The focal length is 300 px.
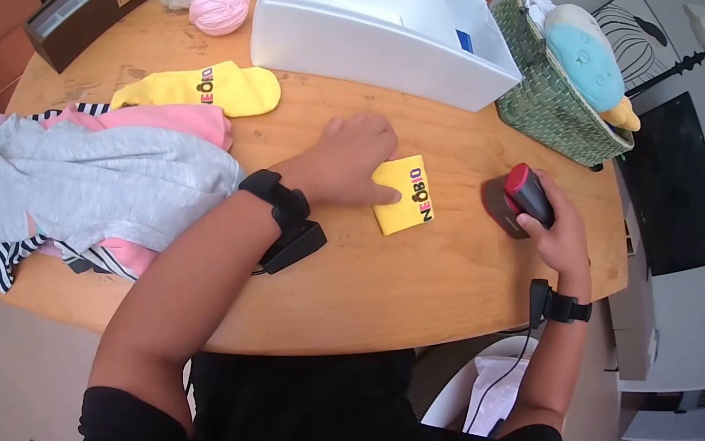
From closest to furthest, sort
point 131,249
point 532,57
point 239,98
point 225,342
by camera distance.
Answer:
point 131,249
point 225,342
point 239,98
point 532,57

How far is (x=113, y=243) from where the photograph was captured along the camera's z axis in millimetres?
196

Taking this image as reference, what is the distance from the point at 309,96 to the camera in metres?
0.358

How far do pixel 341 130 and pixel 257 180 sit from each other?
13.0cm

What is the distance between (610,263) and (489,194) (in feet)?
1.795

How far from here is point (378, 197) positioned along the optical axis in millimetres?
326

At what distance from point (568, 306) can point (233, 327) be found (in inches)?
16.10

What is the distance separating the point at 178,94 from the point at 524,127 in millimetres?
564

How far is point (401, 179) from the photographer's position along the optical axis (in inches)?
13.88

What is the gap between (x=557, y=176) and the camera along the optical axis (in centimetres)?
54.4

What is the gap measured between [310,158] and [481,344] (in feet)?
2.950

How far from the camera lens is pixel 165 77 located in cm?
27.5

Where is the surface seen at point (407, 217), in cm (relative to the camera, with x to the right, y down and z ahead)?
(6.6, -0.4, 35.6)

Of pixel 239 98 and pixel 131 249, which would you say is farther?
pixel 239 98

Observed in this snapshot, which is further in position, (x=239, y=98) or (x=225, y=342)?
(x=239, y=98)

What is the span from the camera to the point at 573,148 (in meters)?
0.509

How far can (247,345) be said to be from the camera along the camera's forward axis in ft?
0.916

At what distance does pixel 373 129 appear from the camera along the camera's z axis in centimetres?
33.5

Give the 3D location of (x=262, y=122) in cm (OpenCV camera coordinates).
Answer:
(-10.6, -11.7, 33.0)

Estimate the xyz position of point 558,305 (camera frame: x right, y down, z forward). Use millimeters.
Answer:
(283, 118, 324)

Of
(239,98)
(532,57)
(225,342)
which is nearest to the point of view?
(225,342)

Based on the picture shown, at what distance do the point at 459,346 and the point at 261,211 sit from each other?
0.867m
